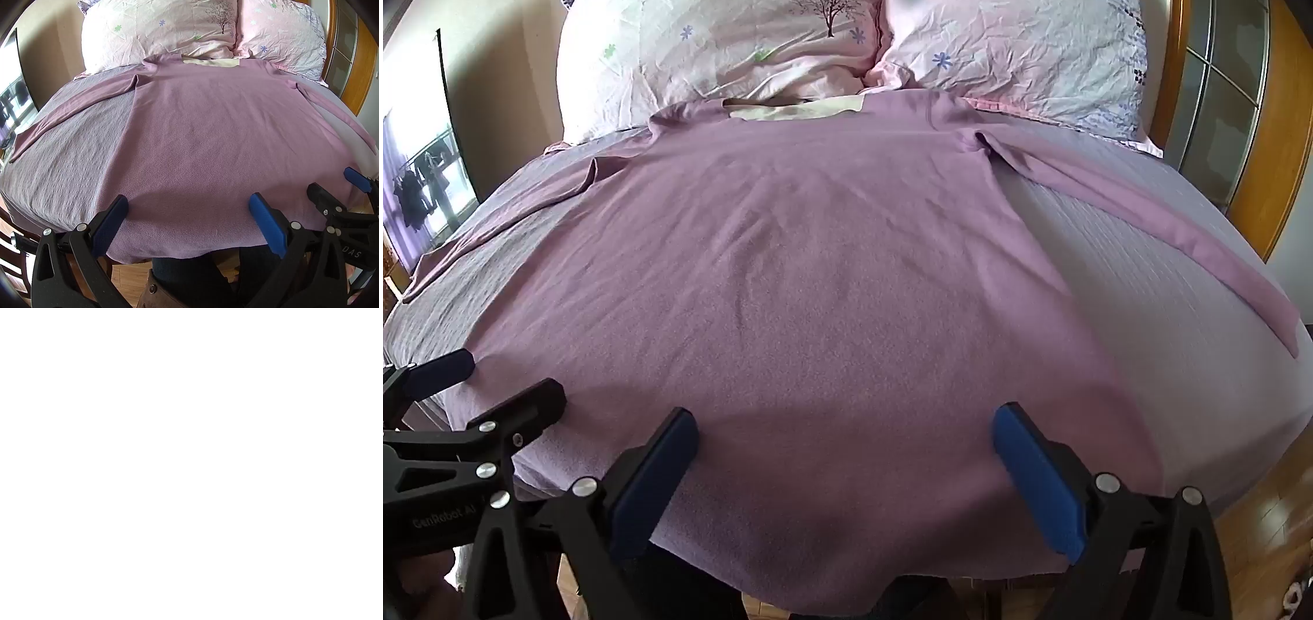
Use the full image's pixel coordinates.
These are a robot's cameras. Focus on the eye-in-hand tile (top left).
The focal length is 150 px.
**Question:** Distance from camera: which is greater, the pillows located at column 161, row 31 or the mauve shirt located at column 209, row 133?
**Answer:** the pillows

**Question:** Distance from camera: which is greater, the point at column 212, row 85 or the point at column 132, row 225?
**Answer:** the point at column 212, row 85

**Question:** Distance from camera: which is greater, the point at column 188, row 144 or the point at column 155, row 114?
**Answer:** the point at column 155, row 114

